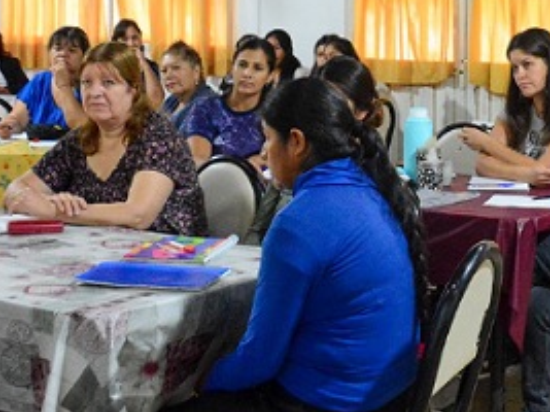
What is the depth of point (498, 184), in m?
4.078
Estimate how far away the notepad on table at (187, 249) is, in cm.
271.1
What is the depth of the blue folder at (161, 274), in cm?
242.1
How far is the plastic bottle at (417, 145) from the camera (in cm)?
404.3
